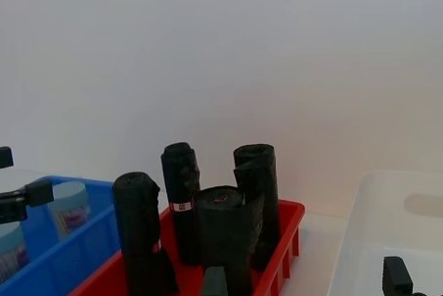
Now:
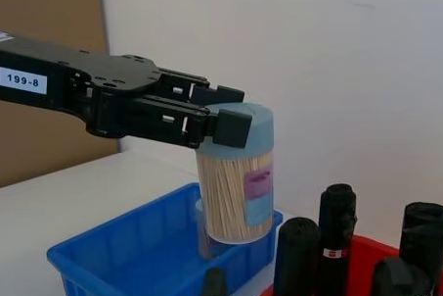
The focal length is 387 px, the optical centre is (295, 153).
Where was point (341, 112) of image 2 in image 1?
[183, 83]
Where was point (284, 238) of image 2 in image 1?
[116, 192]
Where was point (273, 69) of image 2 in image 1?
[111, 51]
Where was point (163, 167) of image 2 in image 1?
[15, 171]
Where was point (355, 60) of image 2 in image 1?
[185, 32]
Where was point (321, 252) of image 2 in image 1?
[171, 207]
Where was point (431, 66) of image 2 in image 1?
[250, 29]
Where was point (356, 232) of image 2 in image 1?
hidden
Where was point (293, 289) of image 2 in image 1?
[136, 237]
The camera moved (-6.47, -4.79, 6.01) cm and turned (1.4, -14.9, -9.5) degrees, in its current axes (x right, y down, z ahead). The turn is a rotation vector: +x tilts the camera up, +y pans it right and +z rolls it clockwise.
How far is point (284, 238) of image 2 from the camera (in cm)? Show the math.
In image 1: (116, 192)
Lens distortion: small
Corrected for the turn = (116, 192) rotated by (-1.4, 14.9, 9.5) degrees = (222, 178)
Shift in x = 222 - 284 = -62 px
Pixels from centre = 222 - 295 = -73 px
Depth = (focal length · move right - pixels from centre · move ahead) / shift = (387 · (-6.47) - (-73) · 6.01) / (-62) = (-2503.89 - (-438.73)) / (-62) = -2065.16 / (-62) = 33.3 cm
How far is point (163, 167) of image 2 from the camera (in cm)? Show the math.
In image 1: (15, 171)
Lens distortion: small
Corrected for the turn = (15, 171) rotated by (-1.4, 14.9, 9.5) degrees = (146, 145)
Shift in y = 145 - 167 = -22 px
Pixels from centre = 145 - 153 = -8 px
Depth = (focal length · move down - pixels from centre · move ahead) / shift = (387 · (-4.79) - (-8) · 6.01) / (-22) = (-1853.73 - (-48.08)) / (-22) = -1805.65 / (-22) = 82.1 cm
